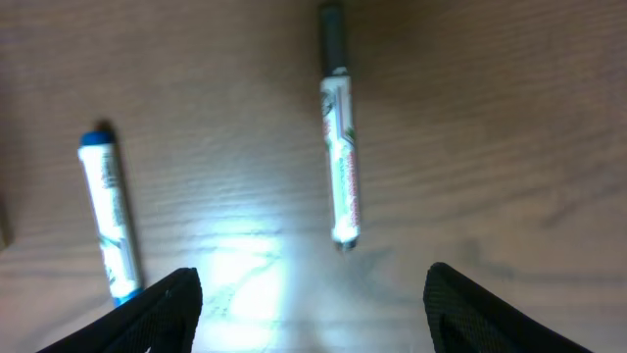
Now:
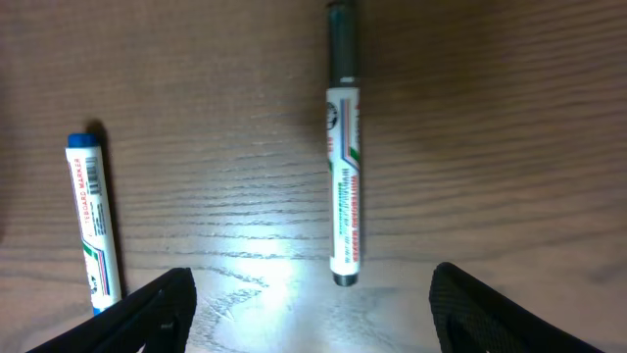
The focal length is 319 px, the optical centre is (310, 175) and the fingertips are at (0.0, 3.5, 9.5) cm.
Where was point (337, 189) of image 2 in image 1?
[336, 165]
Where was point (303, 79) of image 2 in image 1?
[298, 72]
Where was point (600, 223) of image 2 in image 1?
[547, 178]
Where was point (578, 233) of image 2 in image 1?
[532, 188]
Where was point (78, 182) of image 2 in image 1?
[93, 178]
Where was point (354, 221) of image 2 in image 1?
[353, 190]
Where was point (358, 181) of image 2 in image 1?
[354, 156]
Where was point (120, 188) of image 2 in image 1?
[133, 182]
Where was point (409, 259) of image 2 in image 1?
[402, 221]
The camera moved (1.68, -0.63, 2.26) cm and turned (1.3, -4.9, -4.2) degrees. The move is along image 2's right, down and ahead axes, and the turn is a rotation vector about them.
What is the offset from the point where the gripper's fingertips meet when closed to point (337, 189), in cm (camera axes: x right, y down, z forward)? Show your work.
Same point in image 1: (336, 165)
Lens distortion: small
Corrected for the turn = (336, 165) rotated by (-1.3, 4.9, 4.2) degrees = (364, 175)
Shift in x = 364 - 337 = 27 px
Pixels from centre = 364 - 310 = 54 px
Depth = (focal length × move right - pixels from centre × move ahead) / shift = (319 × 1.68 - 54 × 2.26) / 27 = (535.92 - 122.04) / 27 = 413.88 / 27 = 15.3 cm
Right of the camera = (x - centre x) × depth / focal length = (337 - 310) × 15.3 / 319 = 1.3 cm
Down from the camera = (y - centre y) × depth / focal length = (189 - 175) × 15.3 / 319 = 0.7 cm
Offset = (right, down, depth) - fingertips = (1.3, 0.7, 15.3) - (0.0, 3.5, 9.5) = (1.3, -2.8, 5.8) cm
Is that point where the fingertips would close? no
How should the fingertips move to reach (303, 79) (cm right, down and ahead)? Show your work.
Same point in image 1: (298, 72)
Lens distortion: small
Corrected for the turn = (298, 72) rotated by (-1.3, 4.9, 4.2) degrees = (333, 80)
Shift in x = 333 - 303 = 30 px
Pixels from centre = 333 - 310 = 23 px
Depth = (focal length × move right - pixels from centre × move ahead) / shift = (319 × 1.68 - 23 × 2.26) / 30 = (535.92 - 51.98) / 30 = 483.94 / 30 = 16.1 cm
Right of the camera = (x - centre x) × depth / focal length = (303 - 310) × 16.1 / 319 = -0.4 cm
Down from the camera = (y - centre y) × depth / focal length = (79 - 175) × 16.1 / 319 = -4.8 cm
Offset = (right, down, depth) - fingertips = (-0.4, -4.8, 16.1) - (0.0, 3.5, 9.5) = (-0.4, -8.3, 6.6) cm
Is that point where the fingertips would close? no
